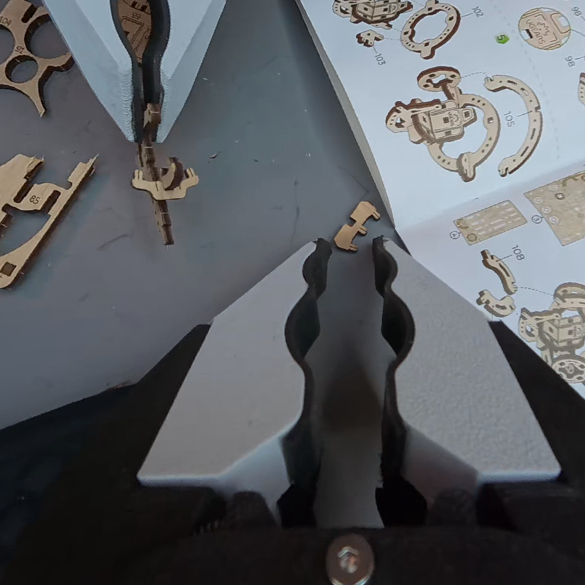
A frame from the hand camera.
<question>how about the spot at (x=363, y=372), is it farther than 11 cm from the camera
Yes or no?</question>
<answer>Yes.</answer>
<question>How far off is the spot at (x=143, y=500) from whoever took this picture in centimeters? Number only.</question>
<answer>6.6</answer>
<question>How much further away from here is the spot at (x=213, y=222) than the spot at (x=307, y=327) in centimeters? Number only.</question>
<answer>5.8</answer>
<question>How far from the camera would you say the spot at (x=5, y=353) is in centimeters? Number only.</question>
<answer>16.6</answer>
